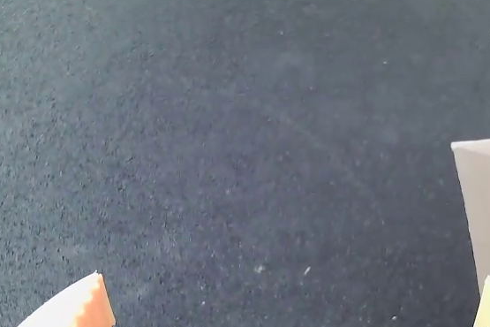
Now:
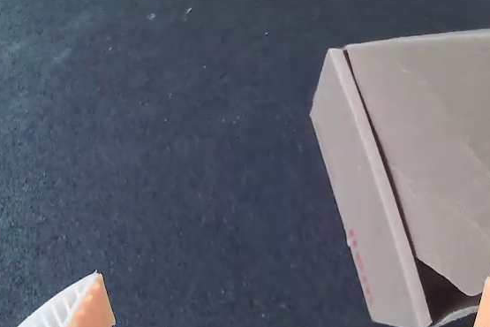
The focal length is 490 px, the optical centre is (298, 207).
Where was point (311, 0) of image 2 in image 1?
[444, 274]
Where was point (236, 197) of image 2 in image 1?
out of view
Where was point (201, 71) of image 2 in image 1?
out of view
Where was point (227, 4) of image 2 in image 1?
[350, 269]
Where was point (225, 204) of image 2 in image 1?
out of view
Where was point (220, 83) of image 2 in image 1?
out of view
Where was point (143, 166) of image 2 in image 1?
out of view
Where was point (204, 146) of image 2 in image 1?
out of view
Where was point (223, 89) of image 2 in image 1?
out of view
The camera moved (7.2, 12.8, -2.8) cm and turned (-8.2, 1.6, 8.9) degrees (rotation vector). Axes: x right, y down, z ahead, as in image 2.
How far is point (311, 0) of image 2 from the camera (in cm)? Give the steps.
Same point in image 1: (444, 274)
Lens distortion: too large to triangulate
Depth ≈ 30.6 cm
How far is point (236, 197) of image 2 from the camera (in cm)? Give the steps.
Same point in image 1: out of view, so can't triangulate
Depth ≈ 27.8 cm
